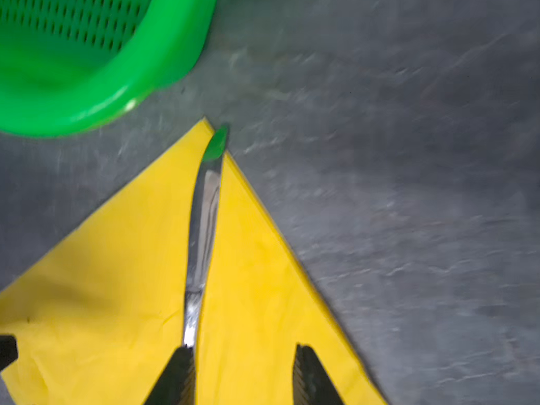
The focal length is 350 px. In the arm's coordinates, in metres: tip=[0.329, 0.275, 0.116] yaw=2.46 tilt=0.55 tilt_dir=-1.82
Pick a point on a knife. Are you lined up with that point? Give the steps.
Knife: at (208, 180)
Spot straight below the gripper: (287, 266)
Error right in the image: about -0.047 m
Error up in the image: about 0.047 m
Image right, in the arm's axes = (cos(yaw), sin(yaw)) = (cos(2.46), sin(2.46)) = (-0.777, 0.630)
Image up, in the arm's axes = (-sin(yaw), cos(yaw)) = (-0.630, -0.777)
Move = error right * image right + error up * image up = -0.047 * (-0.777, 0.630) + 0.047 * (-0.630, -0.777) = (0.007, -0.066) m
Goal = tip + move = (0.329, 0.275) + (0.007, -0.066) = (0.336, 0.209) m
Length of the move = sqrt(0.007^2 + (-0.066)^2) = 0.066 m
Lined up (within 0.02 m)? 0.066 >= 0.02, so no
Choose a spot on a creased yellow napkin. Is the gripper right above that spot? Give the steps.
Creased yellow napkin: at (90, 311)
Spot straight below the gripper: (287, 266)
Error right in the image: about -0.129 m
Error up in the image: about -0.034 m
Image right, in the arm's axes = (cos(yaw), sin(yaw)) = (cos(2.46), sin(2.46)) = (-0.777, 0.630)
Image up, in the arm's axes = (-sin(yaw), cos(yaw)) = (-0.630, -0.777)
Move = error right * image right + error up * image up = -0.129 * (-0.777, 0.630) + (-0.034) * (-0.630, -0.777) = (0.122, -0.055) m
Goal = tip + move = (0.329, 0.275) + (0.122, -0.055) = (0.451, 0.220) m
Length of the move = sqrt(0.122^2 + (-0.055)^2) = 0.134 m
Lined up (within 0.02 m)? 0.134 >= 0.02, so no
